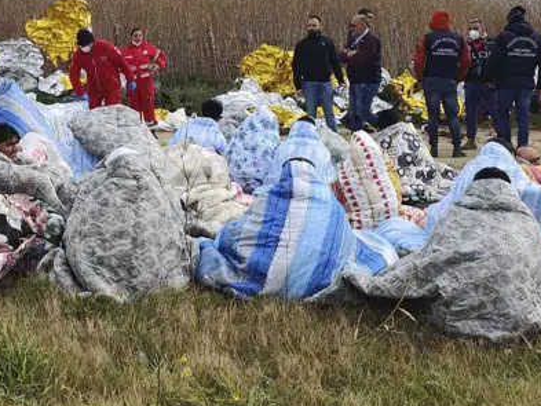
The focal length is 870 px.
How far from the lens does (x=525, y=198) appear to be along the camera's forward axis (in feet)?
19.3

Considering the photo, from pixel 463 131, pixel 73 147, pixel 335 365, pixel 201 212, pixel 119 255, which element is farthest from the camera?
pixel 463 131

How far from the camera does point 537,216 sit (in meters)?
5.89

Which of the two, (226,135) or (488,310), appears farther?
(226,135)

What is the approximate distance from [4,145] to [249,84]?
971 centimetres

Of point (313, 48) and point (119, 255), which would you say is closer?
point (119, 255)

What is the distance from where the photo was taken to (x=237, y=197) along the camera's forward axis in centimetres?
641

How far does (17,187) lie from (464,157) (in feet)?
20.2

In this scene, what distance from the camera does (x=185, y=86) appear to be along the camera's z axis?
17110 millimetres

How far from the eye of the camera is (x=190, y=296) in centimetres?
453

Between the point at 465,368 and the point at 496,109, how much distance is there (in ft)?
20.8

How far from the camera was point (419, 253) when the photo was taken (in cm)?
433

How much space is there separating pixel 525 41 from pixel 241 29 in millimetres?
9594

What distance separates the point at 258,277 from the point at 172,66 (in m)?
13.8

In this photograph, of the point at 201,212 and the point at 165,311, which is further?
the point at 201,212

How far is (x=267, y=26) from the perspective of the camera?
17.9 metres

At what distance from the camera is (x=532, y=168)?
6.48 m

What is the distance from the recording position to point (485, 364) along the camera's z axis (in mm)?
3830

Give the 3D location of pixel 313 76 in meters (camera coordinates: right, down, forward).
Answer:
(0.48, -1.46, 10.04)

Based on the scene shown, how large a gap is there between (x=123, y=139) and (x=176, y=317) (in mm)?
3271

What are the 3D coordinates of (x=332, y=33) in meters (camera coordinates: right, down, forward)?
(1.29, -3.56, 18.28)

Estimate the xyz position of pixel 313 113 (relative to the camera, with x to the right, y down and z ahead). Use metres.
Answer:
(0.50, -1.07, 10.40)

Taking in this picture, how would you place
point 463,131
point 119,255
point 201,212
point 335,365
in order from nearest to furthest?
point 335,365 → point 119,255 → point 201,212 → point 463,131
